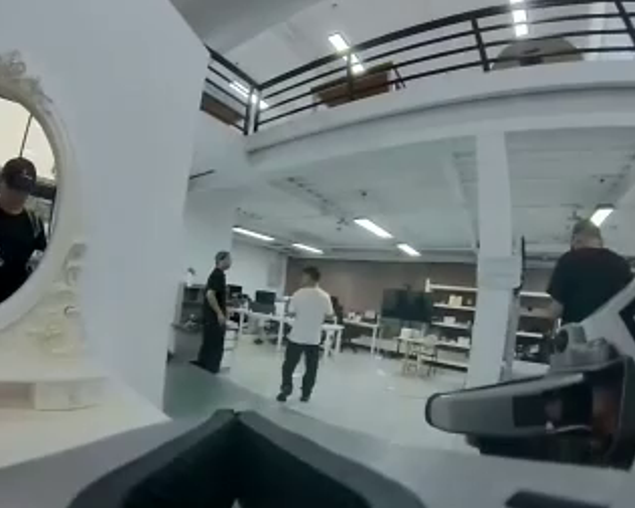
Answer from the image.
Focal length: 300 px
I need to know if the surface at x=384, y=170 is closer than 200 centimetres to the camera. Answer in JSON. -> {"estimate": false}
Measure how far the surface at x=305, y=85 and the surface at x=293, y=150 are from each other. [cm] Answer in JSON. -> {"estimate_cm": 91.1}
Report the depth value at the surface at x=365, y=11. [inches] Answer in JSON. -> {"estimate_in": 158.5}
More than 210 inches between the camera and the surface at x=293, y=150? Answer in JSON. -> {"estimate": false}
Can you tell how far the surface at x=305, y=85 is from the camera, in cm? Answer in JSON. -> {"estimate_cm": 328.5}
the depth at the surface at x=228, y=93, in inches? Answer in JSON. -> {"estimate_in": 119.9}
